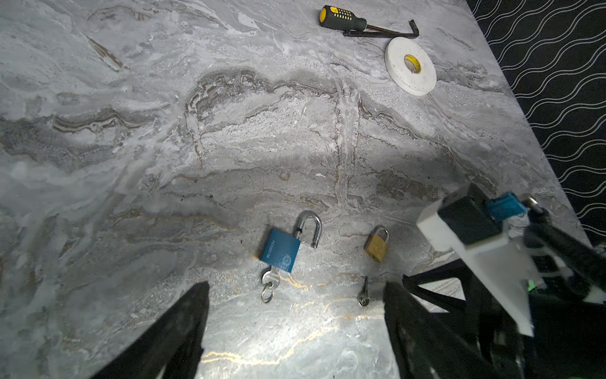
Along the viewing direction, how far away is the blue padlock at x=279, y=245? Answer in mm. 231 mm.
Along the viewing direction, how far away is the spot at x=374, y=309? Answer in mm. 260 mm.
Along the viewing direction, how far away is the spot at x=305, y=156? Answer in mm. 290 mm.
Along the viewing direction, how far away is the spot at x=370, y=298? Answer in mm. 263 mm.
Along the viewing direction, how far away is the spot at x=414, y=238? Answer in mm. 309 mm.
